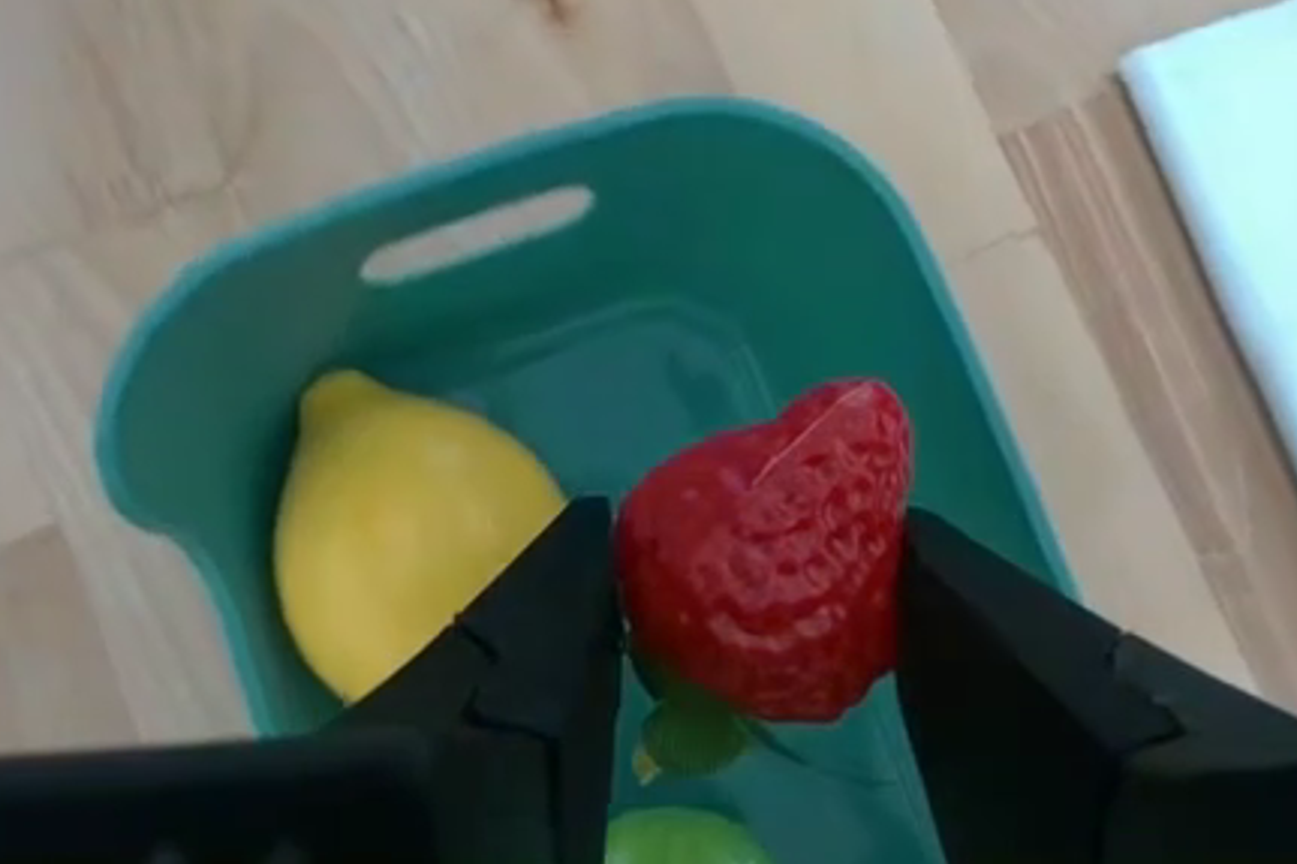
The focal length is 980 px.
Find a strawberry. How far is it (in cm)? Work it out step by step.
Pixel: (768, 555)
Endpoints: (764, 422), (764, 717)
Size in the image = 717 - 422 = 295 px
Actual size ≈ 2.9 cm
Distance = focal length * actual size / size in the image = 980 * 2.9 / 295 = 9.6 cm
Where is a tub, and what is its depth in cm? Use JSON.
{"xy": [203, 353], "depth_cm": 11.9}
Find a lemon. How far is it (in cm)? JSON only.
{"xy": [404, 531], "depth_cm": 12.9}
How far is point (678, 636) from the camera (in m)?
0.093
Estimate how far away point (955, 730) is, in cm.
8.4
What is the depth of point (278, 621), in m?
0.138
